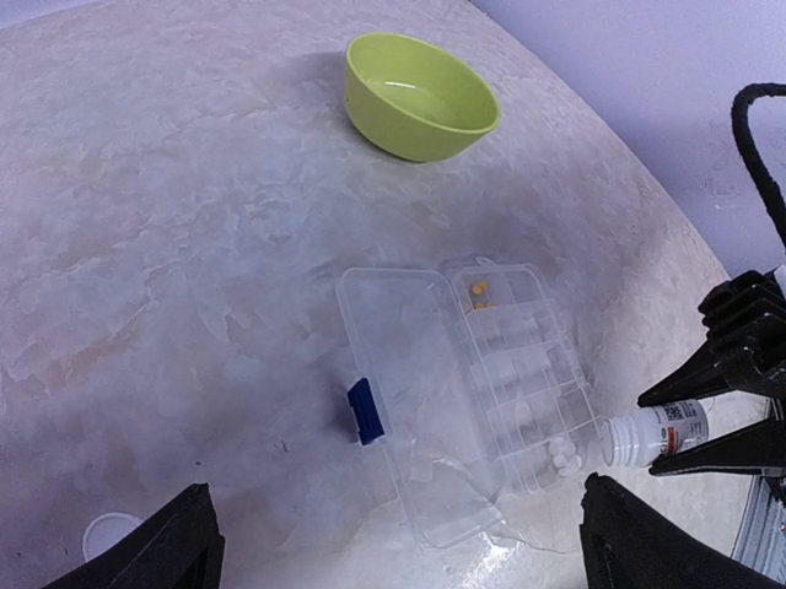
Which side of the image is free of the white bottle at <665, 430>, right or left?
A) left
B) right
A
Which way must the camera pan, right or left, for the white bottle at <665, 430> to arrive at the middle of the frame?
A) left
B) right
B
